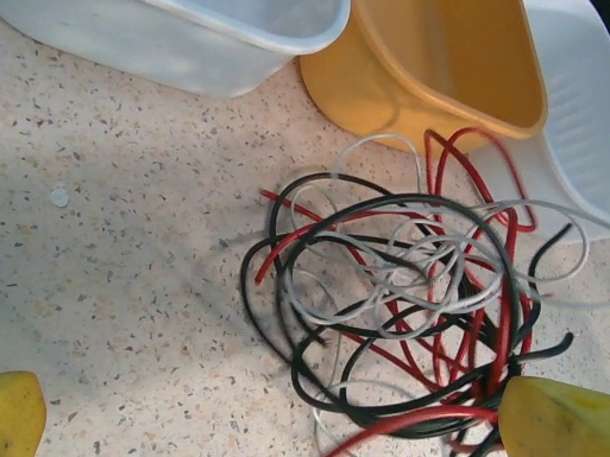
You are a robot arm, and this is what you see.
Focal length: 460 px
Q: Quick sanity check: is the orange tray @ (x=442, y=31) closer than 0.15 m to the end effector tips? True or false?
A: false
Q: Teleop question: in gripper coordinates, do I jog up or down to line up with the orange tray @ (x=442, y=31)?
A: up
